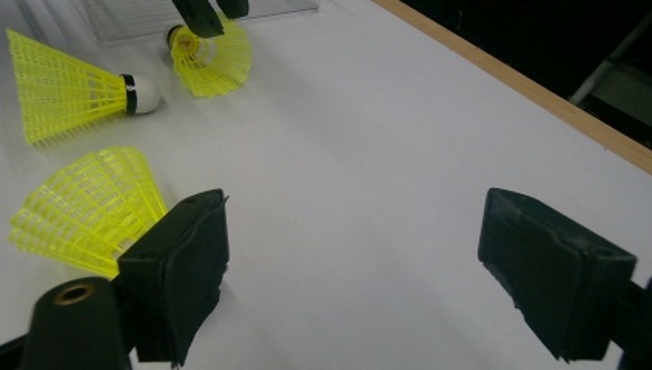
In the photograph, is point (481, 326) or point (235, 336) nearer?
point (235, 336)

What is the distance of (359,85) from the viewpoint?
0.326 meters

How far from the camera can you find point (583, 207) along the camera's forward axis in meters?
0.270

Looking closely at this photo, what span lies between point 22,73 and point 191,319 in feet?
0.699

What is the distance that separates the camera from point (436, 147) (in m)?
0.286

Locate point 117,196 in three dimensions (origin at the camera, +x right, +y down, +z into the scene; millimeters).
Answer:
(-92, 5, 146)

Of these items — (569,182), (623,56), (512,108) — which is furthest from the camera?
(623,56)

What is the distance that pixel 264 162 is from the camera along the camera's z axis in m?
0.238

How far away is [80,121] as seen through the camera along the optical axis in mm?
219

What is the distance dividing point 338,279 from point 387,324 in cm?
3.5

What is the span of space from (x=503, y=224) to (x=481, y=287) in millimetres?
140

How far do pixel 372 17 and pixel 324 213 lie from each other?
327 millimetres

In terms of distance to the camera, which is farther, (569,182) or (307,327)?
(569,182)

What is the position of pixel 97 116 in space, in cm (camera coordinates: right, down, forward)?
(-15.5, -4.7, 22.5)

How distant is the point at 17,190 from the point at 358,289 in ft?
0.664

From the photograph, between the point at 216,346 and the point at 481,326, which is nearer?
the point at 216,346

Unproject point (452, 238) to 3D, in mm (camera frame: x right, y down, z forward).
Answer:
(85, 36, 225)

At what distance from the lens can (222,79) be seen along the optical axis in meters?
0.285

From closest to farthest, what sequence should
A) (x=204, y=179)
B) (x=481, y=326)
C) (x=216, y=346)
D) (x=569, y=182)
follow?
1. (x=216, y=346)
2. (x=481, y=326)
3. (x=204, y=179)
4. (x=569, y=182)

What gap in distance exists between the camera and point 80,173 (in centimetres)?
13.6

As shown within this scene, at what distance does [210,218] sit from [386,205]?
0.554 feet

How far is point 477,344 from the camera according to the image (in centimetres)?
18.0

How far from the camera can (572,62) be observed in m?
1.346
